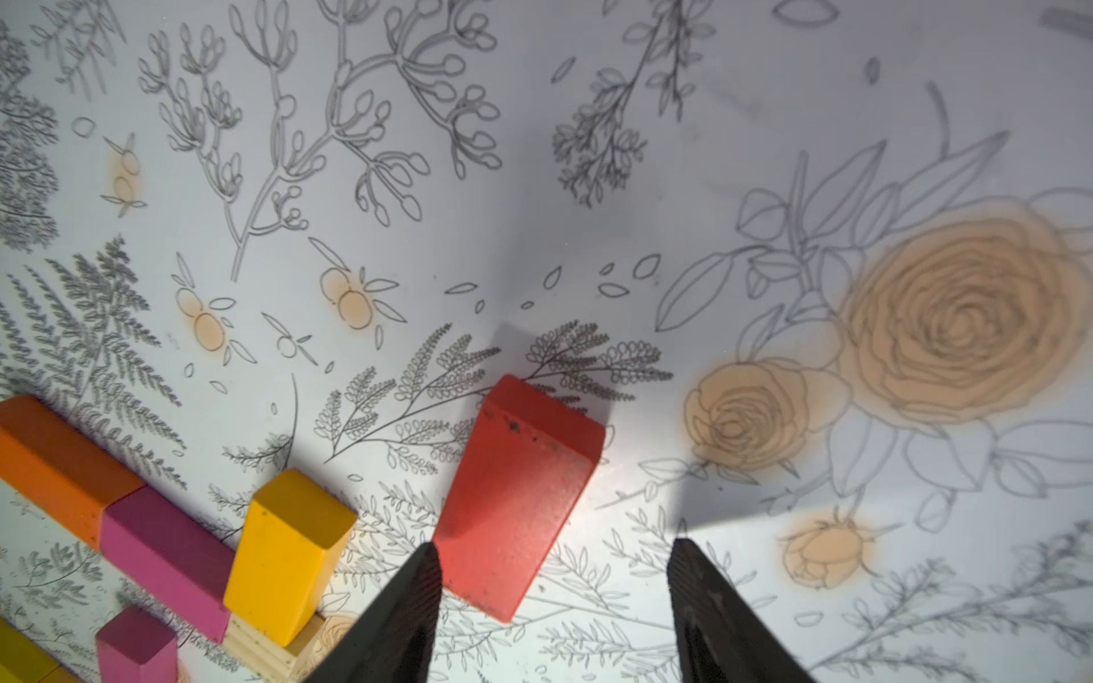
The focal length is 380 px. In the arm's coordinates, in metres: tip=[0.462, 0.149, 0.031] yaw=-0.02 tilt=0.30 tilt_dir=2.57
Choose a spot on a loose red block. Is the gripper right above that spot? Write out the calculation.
Loose red block: at (520, 491)
Spot straight below the gripper: (553, 562)
Offset right in the picture ~ -0.008 m
Offset up in the picture ~ 0.018 m
Picture right, in the arm's axes = (cos(yaw), sin(yaw)) = (cos(-0.02), sin(-0.02)) = (1.000, -0.020)
Picture up, in the arm's axes = (-sin(yaw), cos(yaw)) = (0.020, 1.000)
Move = offset right * picture right + offset up * picture up = -0.008 * (1.000, -0.020) + 0.018 * (0.020, 1.000) = (-0.008, 0.018) m
Target = tip + move = (0.462, 0.149) + (-0.008, 0.018) = (0.454, 0.167) m
Length of the move = sqrt((-0.008)**2 + 0.018**2) = 0.01970 m
Lined up (within 0.02 m)? 0.01970 < 0.02, so yes
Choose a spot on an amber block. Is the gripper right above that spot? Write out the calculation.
Amber block: at (286, 550)
Spot straight below the gripper: (553, 562)
Offset right in the picture ~ -0.088 m
Offset up in the picture ~ -0.019 m (measured in the arm's xy plane; from this camera angle, the point appears above the landing spot)
Picture right, in the arm's axes = (cos(yaw), sin(yaw)) = (cos(-0.02), sin(-0.02)) = (1.000, -0.020)
Picture up, in the arm's axes = (-sin(yaw), cos(yaw)) = (0.020, 1.000)
Move = offset right * picture right + offset up * picture up = -0.088 * (1.000, -0.020) + (-0.019) * (0.020, 1.000) = (-0.088, -0.017) m
Target = tip + move = (0.462, 0.149) + (-0.088, -0.017) = (0.374, 0.132) m
Length of the move = sqrt((-0.088)**2 + (-0.017)**2) = 0.090 m
Lined up (within 0.02 m)? 0.090 >= 0.02, so no
